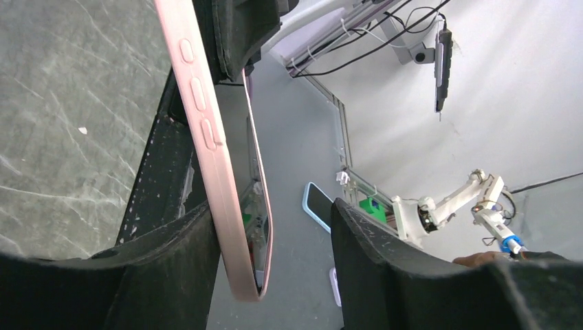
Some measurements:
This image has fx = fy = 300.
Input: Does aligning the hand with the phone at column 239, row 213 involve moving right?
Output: no
